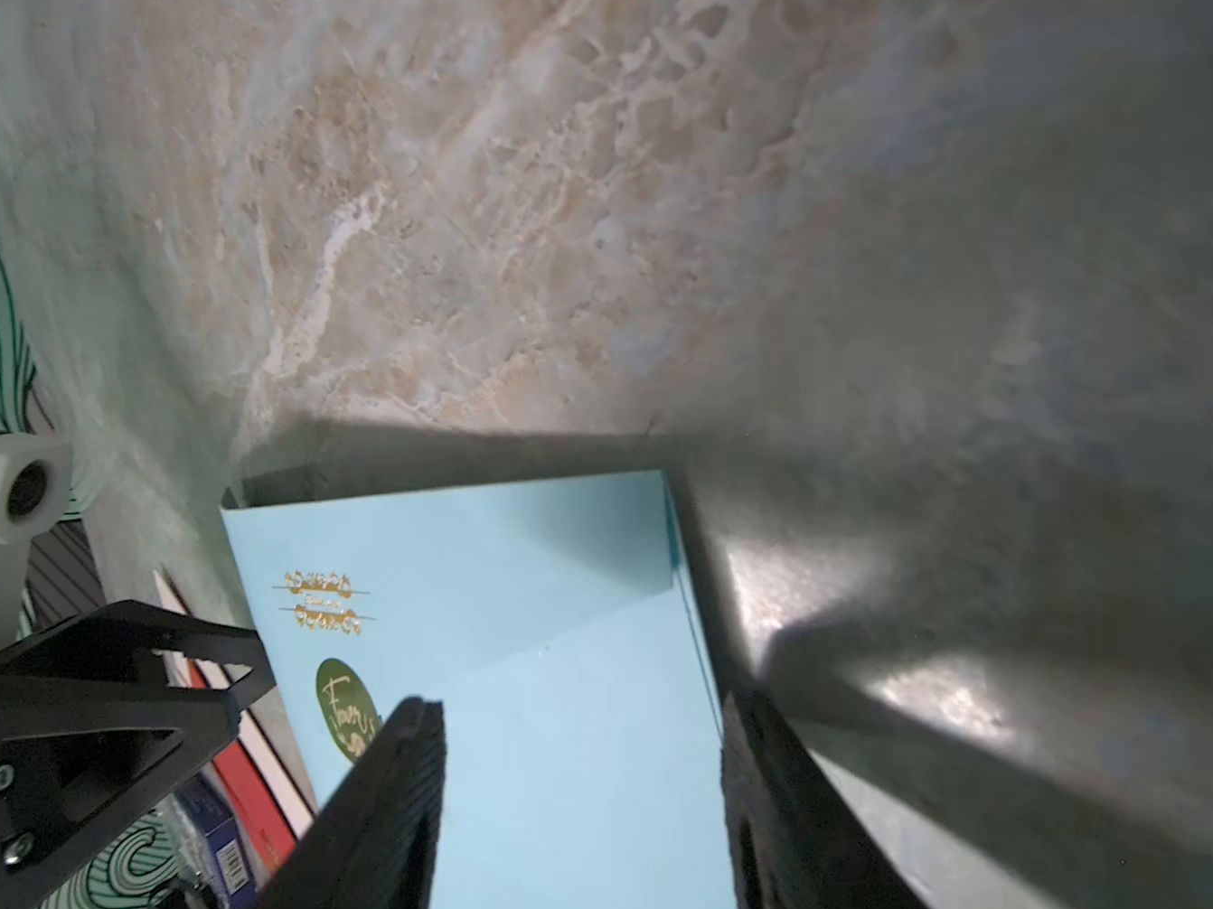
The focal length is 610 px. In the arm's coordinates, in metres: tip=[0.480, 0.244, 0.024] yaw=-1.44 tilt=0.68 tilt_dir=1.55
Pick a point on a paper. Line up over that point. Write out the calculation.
Paper: at (531, 595)
Spot straight below the gripper: (633, 659)
Gap right in the picture ≈ -0.023 m
Gap up in the picture ≈ 0.001 m
Picture right, in the arm's axes = (cos(yaw), sin(yaw)) = (cos(-1.44), sin(-1.44)) = (0.130, -0.991)
Picture up, in the arm's axes = (-sin(yaw), cos(yaw)) = (0.991, 0.130)
Move = gap right × picture right + gap up × picture up = -0.023 × (0.130, -0.991) + 0.001 × (0.991, 0.130) = (-0.002, 0.023) m
New position = tip + move = (0.480, 0.244) + (-0.002, 0.023) = (0.478, 0.267) m
Distance to move = √((-0.002)² + 0.023²) = 0.023 m
Lined up before the move (within 0.02 m)? 0.023 ≥ 0.02, so no
